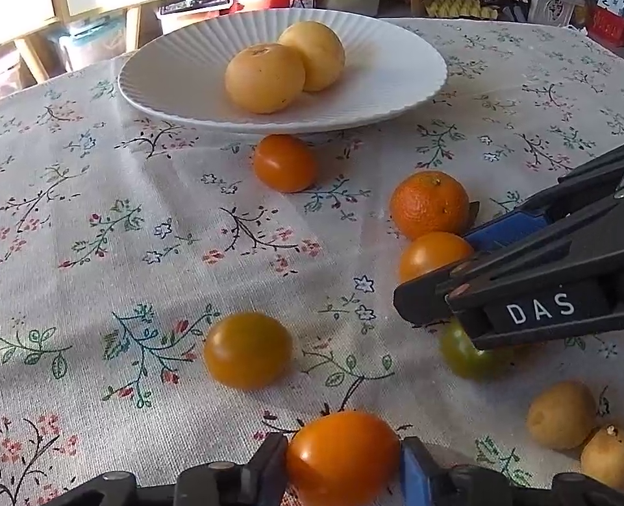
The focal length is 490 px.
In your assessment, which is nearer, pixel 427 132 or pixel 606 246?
pixel 606 246

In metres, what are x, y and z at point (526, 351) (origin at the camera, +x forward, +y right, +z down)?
(0.190, 0.092, 0.040)

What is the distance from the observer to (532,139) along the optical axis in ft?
1.007

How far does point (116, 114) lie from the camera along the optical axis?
313 mm

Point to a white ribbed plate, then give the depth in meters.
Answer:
(397,79), 0.307 meters

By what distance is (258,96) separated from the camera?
0.288 metres

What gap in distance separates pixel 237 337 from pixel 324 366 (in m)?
0.038

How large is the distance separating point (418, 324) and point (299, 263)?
2.40 inches

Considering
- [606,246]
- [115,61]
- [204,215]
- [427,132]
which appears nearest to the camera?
[606,246]

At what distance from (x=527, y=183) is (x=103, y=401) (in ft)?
0.820

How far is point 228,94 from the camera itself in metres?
0.323

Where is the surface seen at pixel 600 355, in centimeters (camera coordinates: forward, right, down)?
(18.7, 13.0, 4.2)

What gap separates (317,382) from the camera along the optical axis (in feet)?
0.586

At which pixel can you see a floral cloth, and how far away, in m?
[34, 254], 0.222 m

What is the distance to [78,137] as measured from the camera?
0.296m

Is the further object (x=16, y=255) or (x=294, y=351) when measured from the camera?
(x=16, y=255)

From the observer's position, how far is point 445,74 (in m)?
0.280

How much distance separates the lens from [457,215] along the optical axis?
0.721 feet

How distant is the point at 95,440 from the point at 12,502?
0.141ft

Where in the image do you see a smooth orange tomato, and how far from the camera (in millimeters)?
(342,462), 123 millimeters
